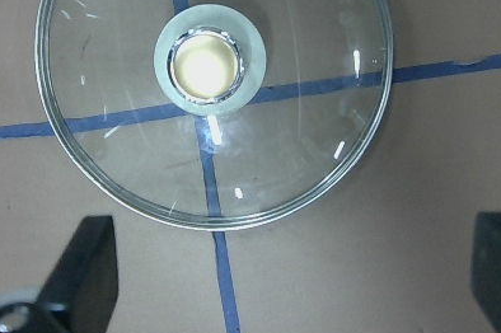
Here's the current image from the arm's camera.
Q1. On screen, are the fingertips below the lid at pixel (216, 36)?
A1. Yes

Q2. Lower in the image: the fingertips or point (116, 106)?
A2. The fingertips

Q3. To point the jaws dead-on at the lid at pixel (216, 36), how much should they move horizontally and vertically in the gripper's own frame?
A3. Left: 3.5cm, then up: 2.8cm

